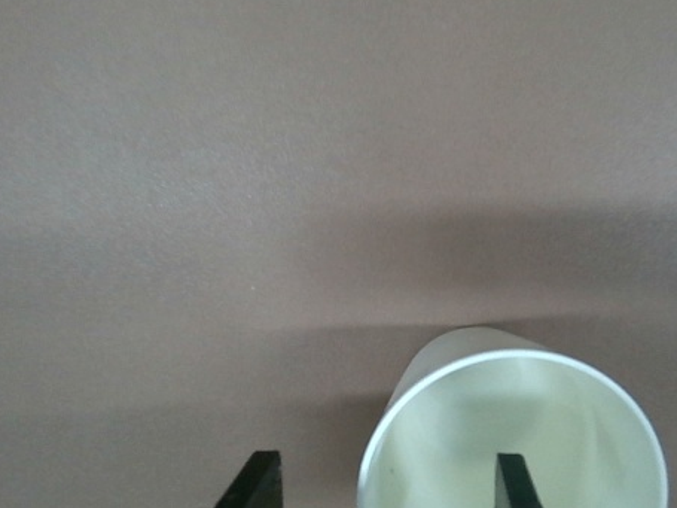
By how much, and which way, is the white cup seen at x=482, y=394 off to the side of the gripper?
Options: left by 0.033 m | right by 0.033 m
right by 0.033 m

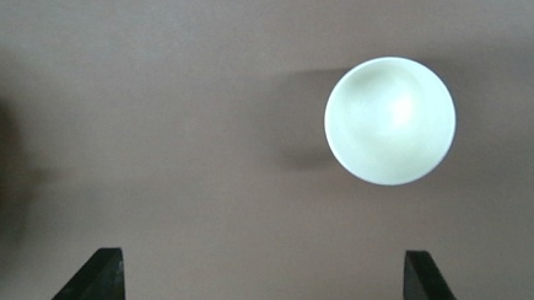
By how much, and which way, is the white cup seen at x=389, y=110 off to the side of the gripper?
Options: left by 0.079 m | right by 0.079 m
right by 0.079 m

